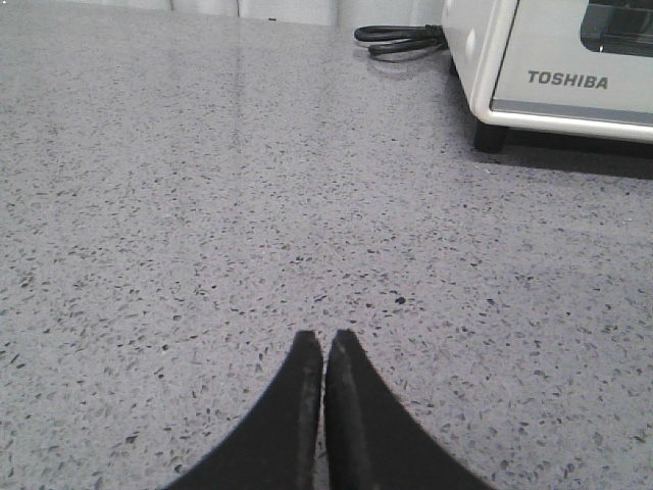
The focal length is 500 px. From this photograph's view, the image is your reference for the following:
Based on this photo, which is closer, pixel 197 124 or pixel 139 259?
pixel 139 259

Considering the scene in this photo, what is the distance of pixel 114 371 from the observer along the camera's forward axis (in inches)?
6.42

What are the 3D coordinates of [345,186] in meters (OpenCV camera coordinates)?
(0.010, -0.020, 0.265)

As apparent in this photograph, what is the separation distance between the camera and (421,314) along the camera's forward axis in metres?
0.188

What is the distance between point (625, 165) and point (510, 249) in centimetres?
12.3

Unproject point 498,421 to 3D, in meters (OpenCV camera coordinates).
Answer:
(0.052, 0.060, 0.154)

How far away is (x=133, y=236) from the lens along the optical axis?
221mm

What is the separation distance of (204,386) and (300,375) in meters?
0.081

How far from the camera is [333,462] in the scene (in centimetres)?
9.5

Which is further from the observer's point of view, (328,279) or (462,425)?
(328,279)

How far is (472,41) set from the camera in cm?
30.0

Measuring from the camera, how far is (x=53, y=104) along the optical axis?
339 mm

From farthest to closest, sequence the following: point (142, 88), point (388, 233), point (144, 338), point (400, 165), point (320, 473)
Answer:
point (142, 88)
point (400, 165)
point (388, 233)
point (144, 338)
point (320, 473)

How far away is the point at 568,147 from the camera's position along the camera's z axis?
31.0 cm

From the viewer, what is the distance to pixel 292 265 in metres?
0.209

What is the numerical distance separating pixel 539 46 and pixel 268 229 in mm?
163

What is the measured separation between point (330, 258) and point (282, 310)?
36 mm

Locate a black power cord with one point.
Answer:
[400,41]
